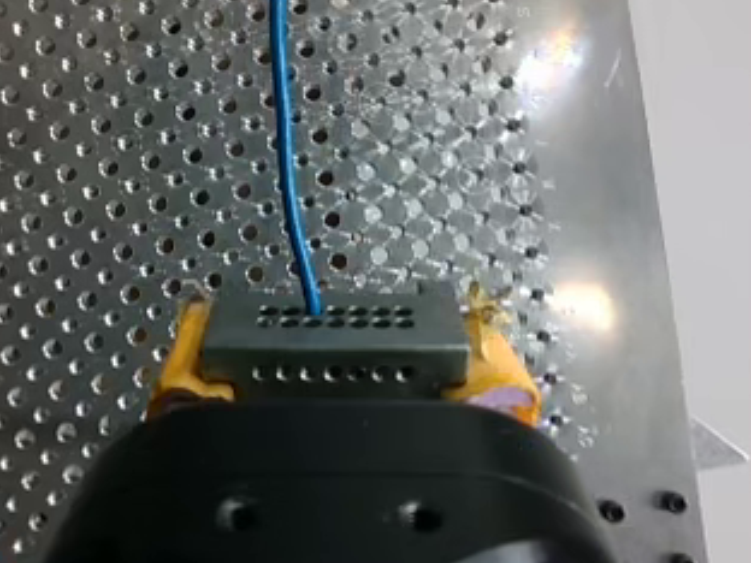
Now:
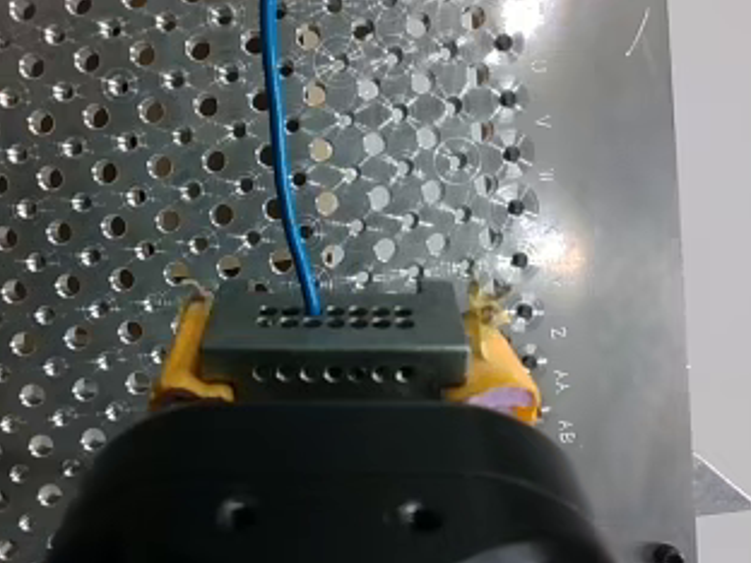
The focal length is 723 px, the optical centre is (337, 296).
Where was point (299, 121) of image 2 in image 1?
[348, 150]
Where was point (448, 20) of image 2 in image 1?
[463, 67]
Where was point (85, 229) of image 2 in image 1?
[182, 241]
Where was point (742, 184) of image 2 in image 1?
[711, 186]
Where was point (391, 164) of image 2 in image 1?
[422, 181]
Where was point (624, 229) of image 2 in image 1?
[615, 226]
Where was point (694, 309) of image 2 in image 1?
[679, 290]
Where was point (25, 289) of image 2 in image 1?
[135, 291]
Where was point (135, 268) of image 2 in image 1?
[222, 270]
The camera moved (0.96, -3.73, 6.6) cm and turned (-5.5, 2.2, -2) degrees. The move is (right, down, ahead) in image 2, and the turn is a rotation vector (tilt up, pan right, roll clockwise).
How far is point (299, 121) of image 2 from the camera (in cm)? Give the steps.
In image 1: (348, 150)
Lens distortion: small
Corrected for the turn = (348, 150) rotated by (5.5, -2.2, 2) degrees = (327, 76)
Disparity in y = 76 - 121 = -45 px
Pixels from centre = 76 - 296 = -220 px
Depth = (focal length * move down - pixels from centre * move ahead) / disparity = (723 * (-3.73) - (-220) * 6.6) / (-45) = (-2696.79 - (-1452)) / (-45) = -1244.79 / (-45) = 27.7 cm
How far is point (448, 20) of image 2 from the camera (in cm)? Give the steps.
In image 1: (463, 67)
Lens distortion: small
Corrected for the turn = (463, 67) rotated by (5.5, -2.2, 2) degrees = (448, -6)
Disparity in y = -6 - 20 = -26 px
Pixels from centre = -6 - 296 = -302 px
Depth = (focal length * move down - pixels from centre * move ahead) / disparity = (723 * (-3.73) - (-302) * 6.6) / (-26) = (-2696.79 - (-1993.2)) / (-26) = -703.59 / (-26) = 27.1 cm
